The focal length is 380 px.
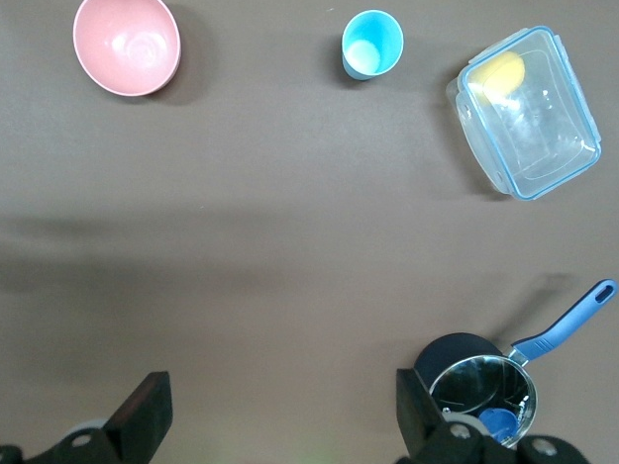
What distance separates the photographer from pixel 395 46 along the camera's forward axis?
49.3 centimetres

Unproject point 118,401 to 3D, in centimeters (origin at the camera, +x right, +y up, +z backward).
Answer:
(-32.5, -28.8, -64.4)

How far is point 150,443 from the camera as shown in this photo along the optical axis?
5.12 inches

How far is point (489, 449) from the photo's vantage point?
100 millimetres

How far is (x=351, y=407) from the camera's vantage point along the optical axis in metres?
0.655

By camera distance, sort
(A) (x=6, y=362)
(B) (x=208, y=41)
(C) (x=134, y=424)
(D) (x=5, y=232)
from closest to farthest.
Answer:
(C) (x=134, y=424) < (B) (x=208, y=41) < (D) (x=5, y=232) < (A) (x=6, y=362)

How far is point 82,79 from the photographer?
54.7 cm

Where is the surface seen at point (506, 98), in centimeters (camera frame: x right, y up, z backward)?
(26.4, 17.9, -51.0)

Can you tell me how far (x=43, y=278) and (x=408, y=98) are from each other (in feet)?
2.060

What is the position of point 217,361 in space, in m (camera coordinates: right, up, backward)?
(-0.153, -0.215, -0.633)

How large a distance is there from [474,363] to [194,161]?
0.527 m

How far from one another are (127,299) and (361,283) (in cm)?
37.5

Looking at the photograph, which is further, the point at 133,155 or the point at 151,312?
the point at 151,312

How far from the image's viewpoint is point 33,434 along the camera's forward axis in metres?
0.653

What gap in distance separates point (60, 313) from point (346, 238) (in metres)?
0.473

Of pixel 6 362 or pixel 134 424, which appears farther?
pixel 6 362

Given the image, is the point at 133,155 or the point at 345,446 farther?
the point at 345,446

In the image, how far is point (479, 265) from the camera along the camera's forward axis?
24.06 inches

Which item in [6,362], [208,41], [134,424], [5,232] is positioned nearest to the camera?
[134,424]

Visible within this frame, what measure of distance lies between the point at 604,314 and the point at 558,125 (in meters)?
0.339

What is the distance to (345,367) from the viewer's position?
64.1 centimetres

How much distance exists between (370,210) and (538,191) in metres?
0.231

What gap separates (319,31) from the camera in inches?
21.34
